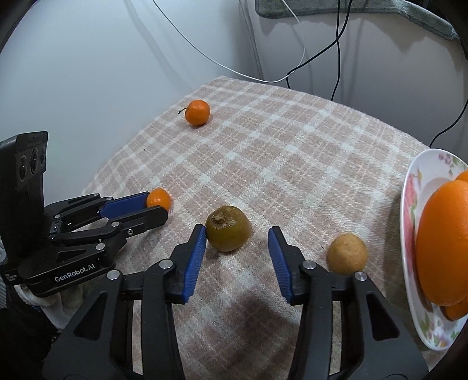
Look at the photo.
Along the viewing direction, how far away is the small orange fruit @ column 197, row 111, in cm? Depth: 22.5 cm.
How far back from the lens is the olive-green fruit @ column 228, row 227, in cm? Roughly 11.5 cm from the viewpoint.
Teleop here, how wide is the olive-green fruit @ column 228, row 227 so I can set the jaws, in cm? About 3.1 cm, judging by the image.
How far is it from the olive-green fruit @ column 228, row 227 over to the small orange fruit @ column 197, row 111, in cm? Estimated: 17.4 cm.
